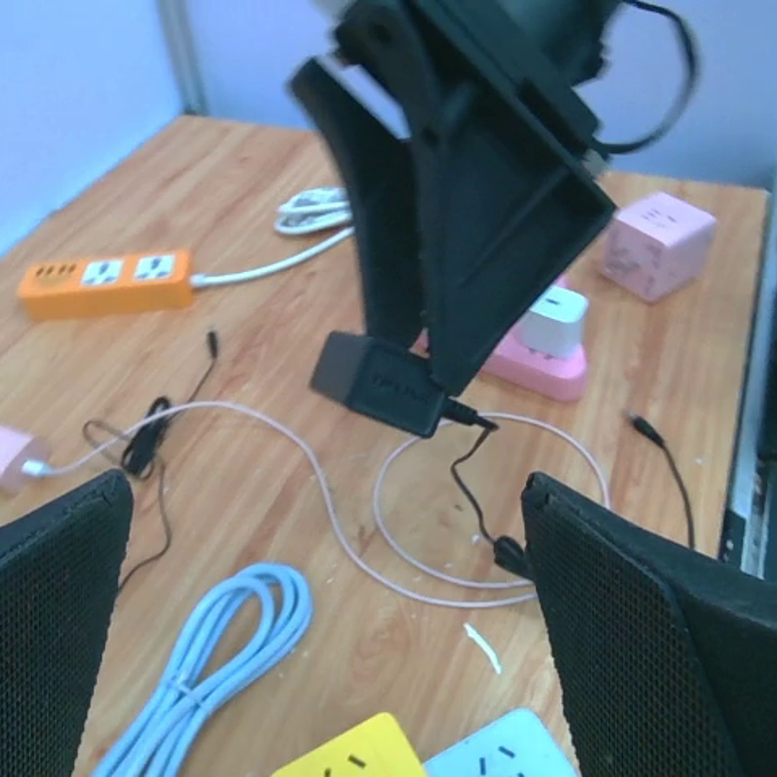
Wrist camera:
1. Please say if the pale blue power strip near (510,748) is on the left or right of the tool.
right
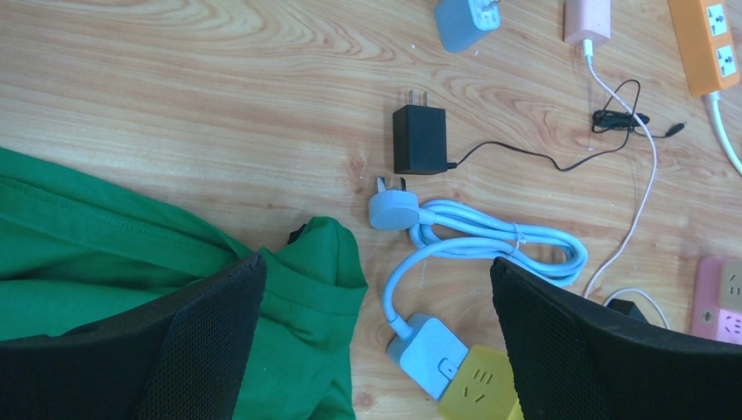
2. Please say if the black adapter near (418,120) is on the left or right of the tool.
right
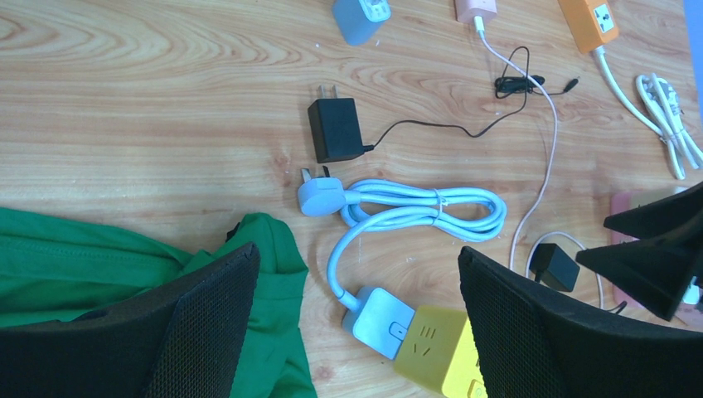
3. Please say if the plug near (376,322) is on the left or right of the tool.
right
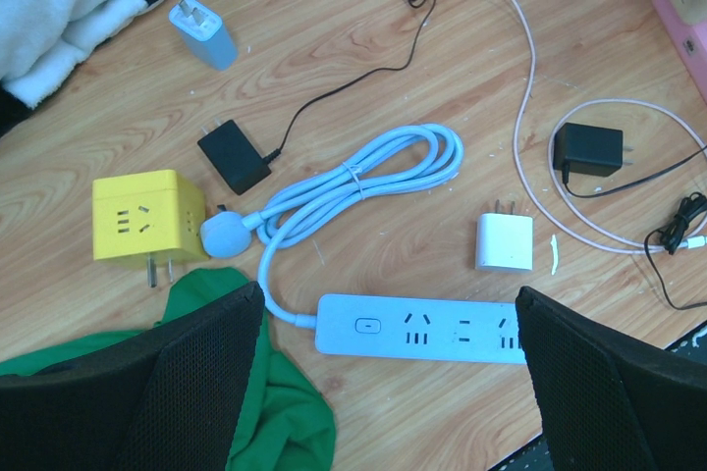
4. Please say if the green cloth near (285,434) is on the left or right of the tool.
left
